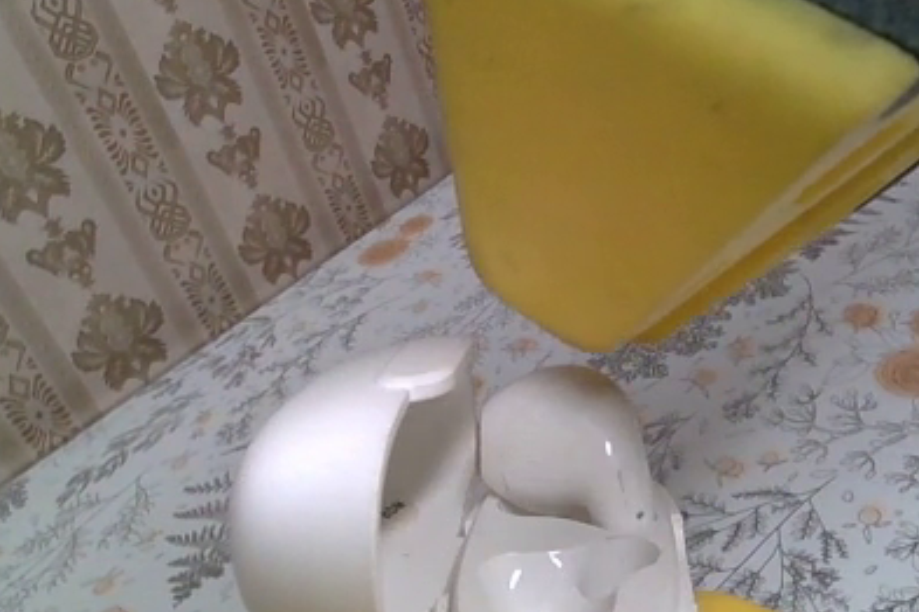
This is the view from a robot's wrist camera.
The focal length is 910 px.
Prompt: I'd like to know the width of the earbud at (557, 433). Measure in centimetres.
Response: Approximately 1.5 centimetres.

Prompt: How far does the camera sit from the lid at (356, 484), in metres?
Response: Approximately 0.064 metres.

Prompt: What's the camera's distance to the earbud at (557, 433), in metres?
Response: Approximately 0.084 metres.

